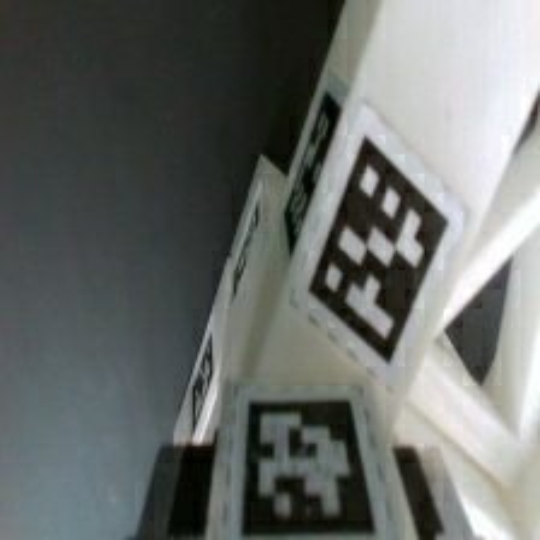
Is pixel (415, 254) nearer to the camera than pixel (302, 71), or the other way round? Answer in a sentence. Answer: That's pixel (415, 254).
Give me the depth of pixel (121, 184). Tell me briefly. Answer: Estimated at 16.8 cm.
Of the two, pixel (78, 483) and pixel (338, 304), which is closest to the camera? Answer in a sentence. Answer: That would be pixel (338, 304).
please estimate depth for pixel (97, 280)
Tell me briefly. Answer: About 17.7 cm.
i need the depth for pixel (411, 362)
Answer in a sentence. Answer: The depth is 7.3 cm.
how far is it pixel (121, 184) to pixel (78, 483)
Tell me briefly. Answer: roughly 9.7 cm
Find the distance between pixel (302, 71) and pixel (415, 254). Tell me briefly. Answer: ~10.2 cm
